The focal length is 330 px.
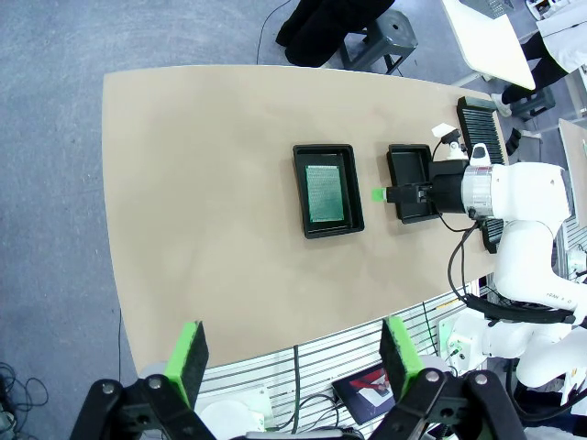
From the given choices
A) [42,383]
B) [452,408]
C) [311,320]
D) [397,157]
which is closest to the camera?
[452,408]

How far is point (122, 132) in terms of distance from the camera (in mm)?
545

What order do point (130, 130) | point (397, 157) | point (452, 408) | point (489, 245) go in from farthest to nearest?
point (489, 245), point (397, 157), point (130, 130), point (452, 408)

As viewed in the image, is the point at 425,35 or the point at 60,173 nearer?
the point at 60,173

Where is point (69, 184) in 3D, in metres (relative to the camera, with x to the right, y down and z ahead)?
(-0.992, -0.175, 1.213)

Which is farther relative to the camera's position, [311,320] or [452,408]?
[311,320]

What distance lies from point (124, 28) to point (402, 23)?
146.3 centimetres

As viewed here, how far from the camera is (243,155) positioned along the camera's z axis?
2.075 ft

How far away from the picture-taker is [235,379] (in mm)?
717

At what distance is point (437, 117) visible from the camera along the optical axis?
33.58 inches

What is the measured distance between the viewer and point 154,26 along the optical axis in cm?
138.3

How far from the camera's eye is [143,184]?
21.91 inches

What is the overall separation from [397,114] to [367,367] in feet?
2.28

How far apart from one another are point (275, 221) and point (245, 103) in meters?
0.25

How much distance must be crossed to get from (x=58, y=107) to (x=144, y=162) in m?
1.13

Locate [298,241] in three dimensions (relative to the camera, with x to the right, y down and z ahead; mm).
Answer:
(8, 34, 663)

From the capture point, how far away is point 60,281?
1.17 metres

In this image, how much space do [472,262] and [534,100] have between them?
252.6cm

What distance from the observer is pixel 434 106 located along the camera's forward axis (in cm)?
85.2

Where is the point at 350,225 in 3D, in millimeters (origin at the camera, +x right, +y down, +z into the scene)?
(122, 1, 708)

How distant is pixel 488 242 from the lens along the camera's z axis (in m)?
0.87

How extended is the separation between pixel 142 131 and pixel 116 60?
1.13m
